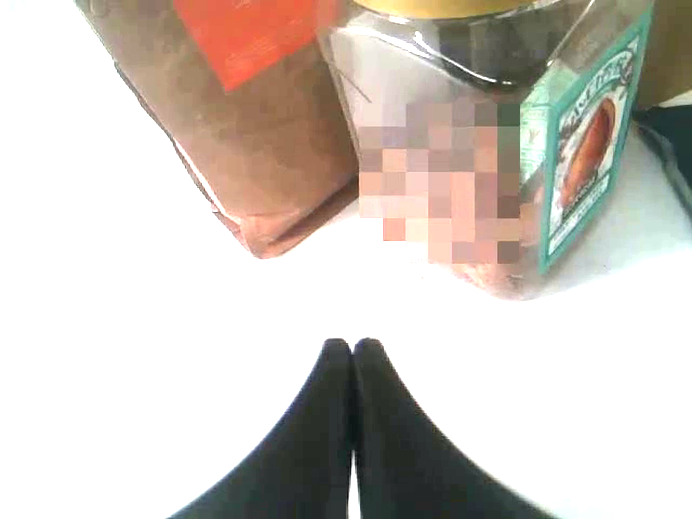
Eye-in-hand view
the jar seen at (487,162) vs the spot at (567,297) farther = the spot at (567,297)
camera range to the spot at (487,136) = 17 centimeters
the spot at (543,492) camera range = 19 centimeters
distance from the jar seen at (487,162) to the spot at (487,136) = 1 centimeter
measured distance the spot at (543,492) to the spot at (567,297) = 8 centimeters
